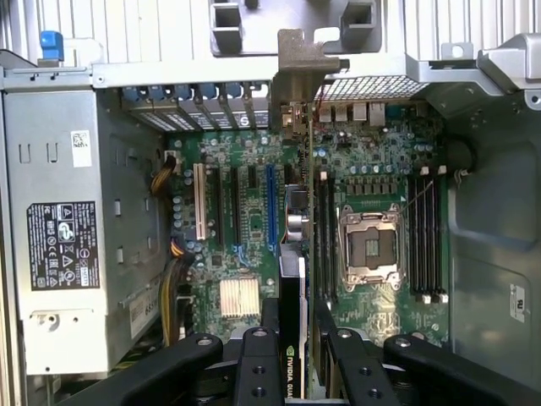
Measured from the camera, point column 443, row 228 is 39 centimetres away.
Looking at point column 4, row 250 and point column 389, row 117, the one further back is point column 389, row 117.
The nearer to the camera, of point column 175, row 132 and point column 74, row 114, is point column 74, row 114.
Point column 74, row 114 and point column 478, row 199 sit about 37 centimetres from each other.
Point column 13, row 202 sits 24 centimetres from the camera.
